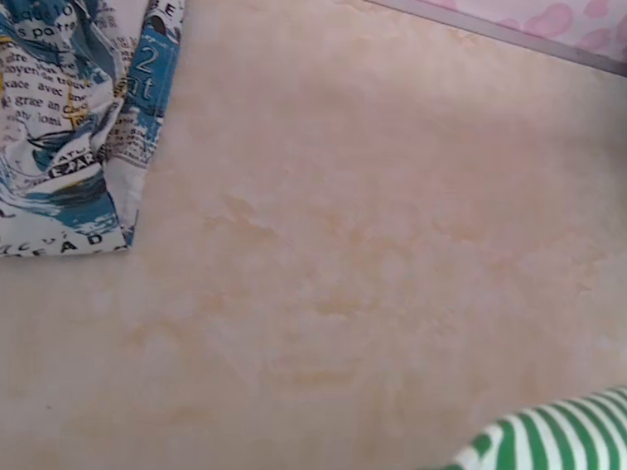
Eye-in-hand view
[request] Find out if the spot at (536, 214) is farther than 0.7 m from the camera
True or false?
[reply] false
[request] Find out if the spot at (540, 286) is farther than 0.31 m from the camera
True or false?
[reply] true
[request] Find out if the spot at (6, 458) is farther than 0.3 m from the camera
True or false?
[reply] true
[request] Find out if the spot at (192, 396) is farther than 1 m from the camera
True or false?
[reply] false
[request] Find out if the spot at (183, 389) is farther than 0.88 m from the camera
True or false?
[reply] false
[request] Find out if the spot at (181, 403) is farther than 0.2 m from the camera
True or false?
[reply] true
